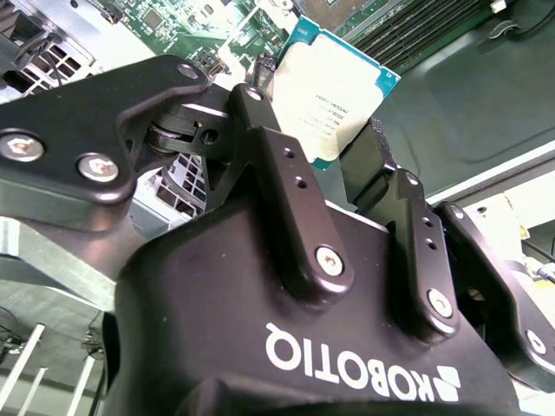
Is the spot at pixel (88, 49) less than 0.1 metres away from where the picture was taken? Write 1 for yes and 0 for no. 0
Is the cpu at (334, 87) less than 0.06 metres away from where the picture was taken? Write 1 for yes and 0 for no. 0
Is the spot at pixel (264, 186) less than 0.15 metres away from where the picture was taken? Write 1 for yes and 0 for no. 1
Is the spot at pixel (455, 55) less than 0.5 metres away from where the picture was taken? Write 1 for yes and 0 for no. 1
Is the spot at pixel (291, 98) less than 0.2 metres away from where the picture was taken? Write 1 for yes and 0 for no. 1
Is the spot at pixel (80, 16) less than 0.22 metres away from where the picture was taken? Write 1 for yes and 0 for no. 0
